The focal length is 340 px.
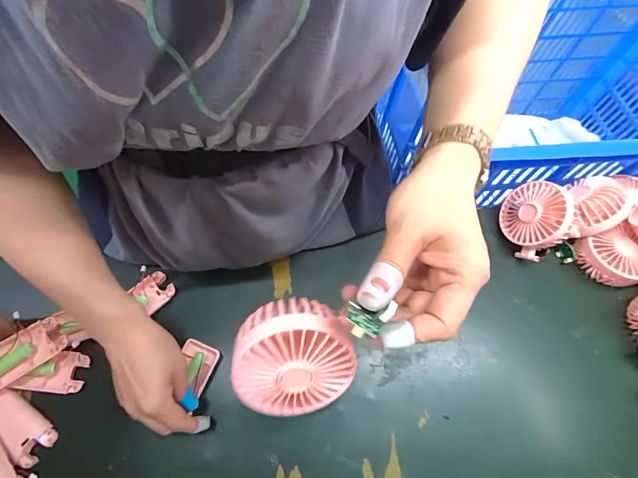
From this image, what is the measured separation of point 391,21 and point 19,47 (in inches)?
7.48

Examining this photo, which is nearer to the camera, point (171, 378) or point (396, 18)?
point (396, 18)

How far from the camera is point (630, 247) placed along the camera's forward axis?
47.3cm

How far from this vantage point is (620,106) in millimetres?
909

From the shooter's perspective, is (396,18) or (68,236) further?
(68,236)

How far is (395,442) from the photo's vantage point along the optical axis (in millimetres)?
394

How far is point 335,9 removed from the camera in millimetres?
169

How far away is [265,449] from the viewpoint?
38.2 cm

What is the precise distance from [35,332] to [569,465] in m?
0.614

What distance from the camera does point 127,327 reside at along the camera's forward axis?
31.6cm

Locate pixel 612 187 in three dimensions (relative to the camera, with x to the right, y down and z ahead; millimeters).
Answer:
(383, -68, 478)

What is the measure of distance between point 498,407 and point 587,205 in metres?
0.283

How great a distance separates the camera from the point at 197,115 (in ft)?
0.662

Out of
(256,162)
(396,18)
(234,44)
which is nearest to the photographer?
(234,44)

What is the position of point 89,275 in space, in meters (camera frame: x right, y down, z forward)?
(-0.215, 0.034, 0.306)

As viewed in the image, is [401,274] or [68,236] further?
[68,236]

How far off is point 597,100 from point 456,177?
1.021 metres

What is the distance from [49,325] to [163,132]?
31.6cm

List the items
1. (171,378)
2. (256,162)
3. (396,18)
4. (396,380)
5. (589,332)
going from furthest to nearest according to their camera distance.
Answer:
(589,332) > (396,380) > (171,378) > (256,162) > (396,18)

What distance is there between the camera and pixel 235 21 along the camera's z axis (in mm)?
170

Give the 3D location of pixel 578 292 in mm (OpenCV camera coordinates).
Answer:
(352, 73, 495)

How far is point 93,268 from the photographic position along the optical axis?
0.308 metres

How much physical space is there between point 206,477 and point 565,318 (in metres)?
0.487
